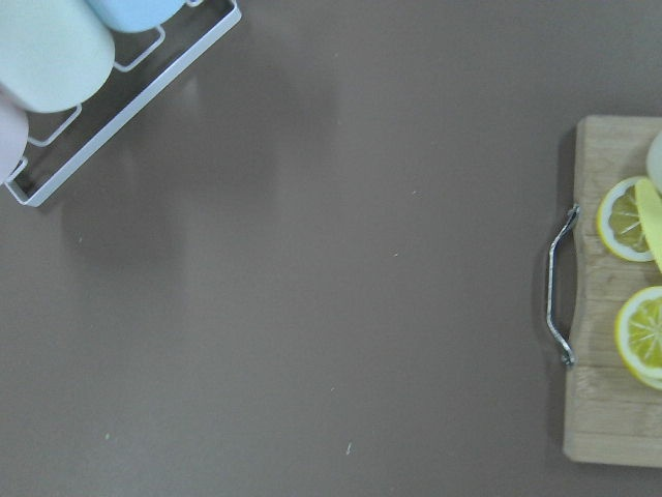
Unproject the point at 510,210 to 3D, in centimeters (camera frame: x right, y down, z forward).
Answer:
(13.3, -3.0, 35.8)

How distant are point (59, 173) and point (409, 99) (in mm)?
281

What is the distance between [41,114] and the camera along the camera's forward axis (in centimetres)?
39.1

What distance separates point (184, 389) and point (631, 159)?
1.205 ft

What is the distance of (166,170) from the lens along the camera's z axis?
0.382 meters

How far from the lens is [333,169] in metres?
0.371

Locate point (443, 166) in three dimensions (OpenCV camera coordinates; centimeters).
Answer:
(8.4, -6.4, 36.4)

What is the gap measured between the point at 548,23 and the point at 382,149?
0.515 feet

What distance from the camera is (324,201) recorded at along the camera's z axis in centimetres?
37.0

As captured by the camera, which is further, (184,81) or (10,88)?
(184,81)

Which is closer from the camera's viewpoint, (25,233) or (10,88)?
(10,88)

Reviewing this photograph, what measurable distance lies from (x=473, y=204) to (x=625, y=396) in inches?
6.59

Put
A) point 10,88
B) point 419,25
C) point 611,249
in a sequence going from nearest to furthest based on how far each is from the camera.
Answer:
1. point 10,88
2. point 611,249
3. point 419,25

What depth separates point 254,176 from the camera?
376 millimetres

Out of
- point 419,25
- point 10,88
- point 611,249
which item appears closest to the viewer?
point 10,88

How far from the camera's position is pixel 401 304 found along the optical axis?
361mm

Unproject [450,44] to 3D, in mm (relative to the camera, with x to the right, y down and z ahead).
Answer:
(91, -158, 368)

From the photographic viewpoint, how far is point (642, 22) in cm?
35.6

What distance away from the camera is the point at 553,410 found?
1.140 feet

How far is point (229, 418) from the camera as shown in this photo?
367 millimetres

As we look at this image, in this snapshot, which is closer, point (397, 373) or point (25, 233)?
point (397, 373)

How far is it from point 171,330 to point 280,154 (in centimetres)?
16.1

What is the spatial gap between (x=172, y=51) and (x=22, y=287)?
22.5cm
